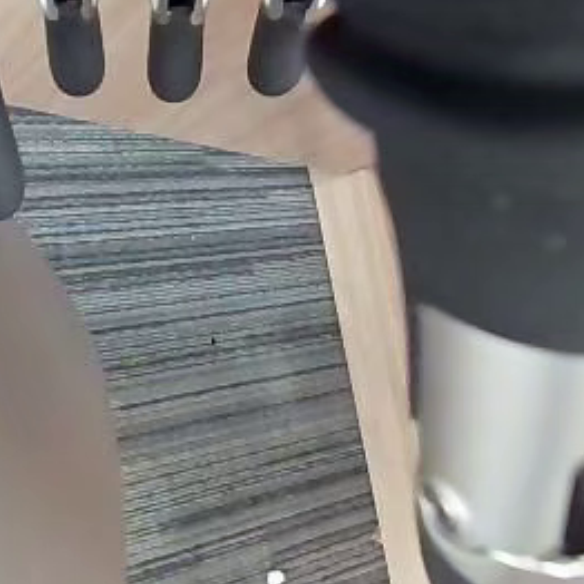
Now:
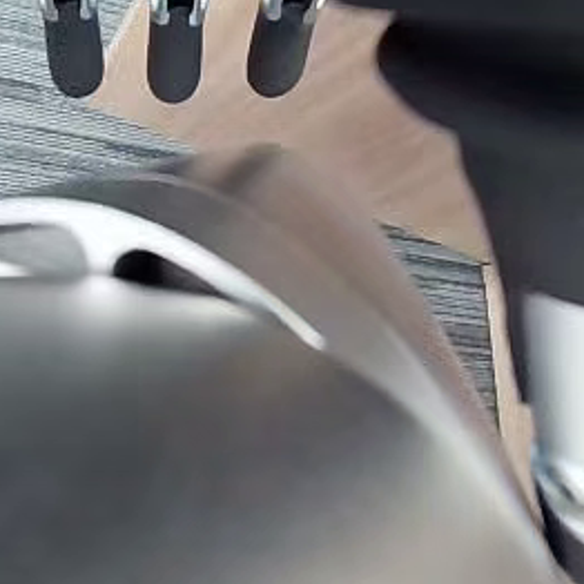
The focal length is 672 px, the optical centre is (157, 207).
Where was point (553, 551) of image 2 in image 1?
on the gripper
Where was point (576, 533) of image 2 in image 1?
on the gripper
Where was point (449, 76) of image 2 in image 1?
on the gripper
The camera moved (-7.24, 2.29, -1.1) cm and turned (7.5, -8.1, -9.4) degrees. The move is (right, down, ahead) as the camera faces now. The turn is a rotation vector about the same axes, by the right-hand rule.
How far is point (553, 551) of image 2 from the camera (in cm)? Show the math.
Match in image 1: it moves with the camera, so can't triangulate
Estimated depth: about 6.5 cm
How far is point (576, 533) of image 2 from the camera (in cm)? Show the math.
Match in image 1: it moves with the camera, so can't triangulate
Estimated depth: about 6.0 cm
